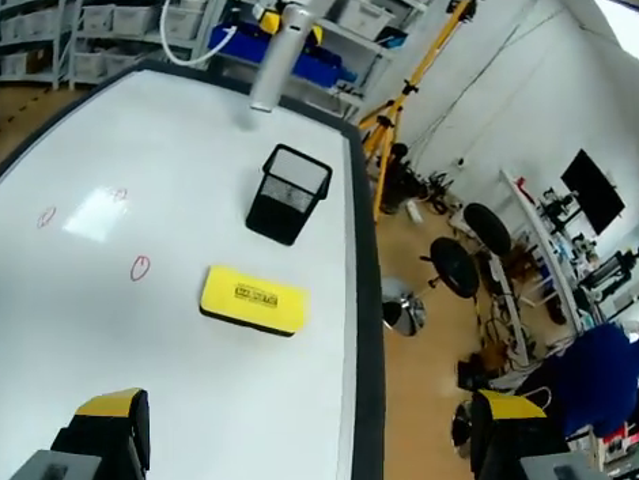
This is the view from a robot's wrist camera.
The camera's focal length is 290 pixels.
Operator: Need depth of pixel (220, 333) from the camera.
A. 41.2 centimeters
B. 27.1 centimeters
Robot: B.
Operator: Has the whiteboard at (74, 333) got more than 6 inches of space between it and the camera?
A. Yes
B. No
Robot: A.
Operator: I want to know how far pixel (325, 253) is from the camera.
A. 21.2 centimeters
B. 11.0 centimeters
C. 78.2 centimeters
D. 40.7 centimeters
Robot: D.
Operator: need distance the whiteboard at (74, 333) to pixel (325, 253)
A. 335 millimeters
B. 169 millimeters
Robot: A.
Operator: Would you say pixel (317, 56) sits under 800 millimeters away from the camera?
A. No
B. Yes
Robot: A.
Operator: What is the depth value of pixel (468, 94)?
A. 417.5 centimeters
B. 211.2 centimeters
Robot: B.
